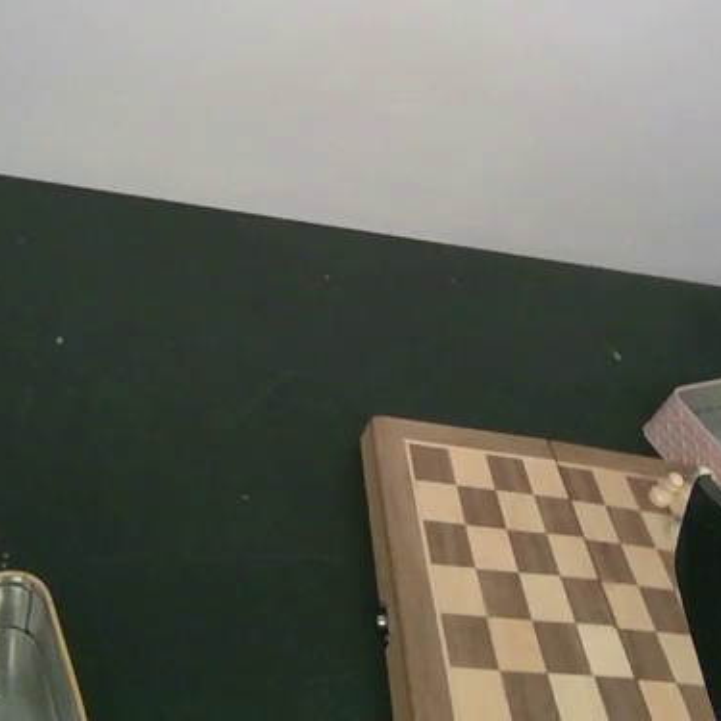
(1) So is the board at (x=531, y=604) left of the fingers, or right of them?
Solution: right
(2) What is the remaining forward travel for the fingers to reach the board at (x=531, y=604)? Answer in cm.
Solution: 25.0 cm
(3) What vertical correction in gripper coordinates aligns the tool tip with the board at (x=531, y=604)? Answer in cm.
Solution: 31.0 cm down
